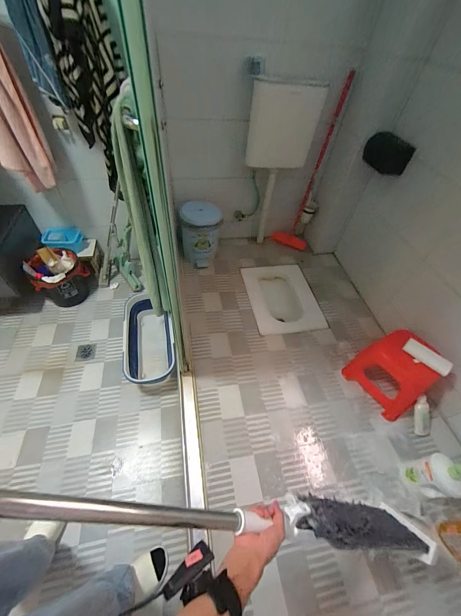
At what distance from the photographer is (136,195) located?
936 millimetres

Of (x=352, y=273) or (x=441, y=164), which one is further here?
(x=352, y=273)

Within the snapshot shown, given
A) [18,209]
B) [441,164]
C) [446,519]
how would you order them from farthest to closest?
[18,209] → [441,164] → [446,519]

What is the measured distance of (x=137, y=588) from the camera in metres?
0.78

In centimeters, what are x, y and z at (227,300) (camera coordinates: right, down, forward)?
(-1.8, -4.4, 153.7)

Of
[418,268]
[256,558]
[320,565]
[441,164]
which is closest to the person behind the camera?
[256,558]

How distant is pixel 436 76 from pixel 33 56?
1.62 m

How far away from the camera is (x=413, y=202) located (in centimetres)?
136.1

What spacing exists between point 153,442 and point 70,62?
159.5 centimetres

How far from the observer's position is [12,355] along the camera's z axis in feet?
4.56

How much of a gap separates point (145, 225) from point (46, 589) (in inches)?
50.96

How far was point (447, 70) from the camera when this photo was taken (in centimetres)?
101.5

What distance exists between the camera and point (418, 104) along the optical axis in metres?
1.15

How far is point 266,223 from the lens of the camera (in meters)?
1.84

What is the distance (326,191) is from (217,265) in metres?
0.88

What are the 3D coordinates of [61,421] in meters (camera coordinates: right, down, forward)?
(-0.799, 0.534, 1.197)

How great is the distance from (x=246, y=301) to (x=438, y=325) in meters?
1.04

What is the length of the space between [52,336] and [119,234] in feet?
2.40

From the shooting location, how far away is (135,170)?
2.747ft

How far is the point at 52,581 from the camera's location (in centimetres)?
84.2

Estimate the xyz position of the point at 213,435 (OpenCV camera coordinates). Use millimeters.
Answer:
(-69, 525, 1050)

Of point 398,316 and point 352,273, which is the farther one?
point 352,273
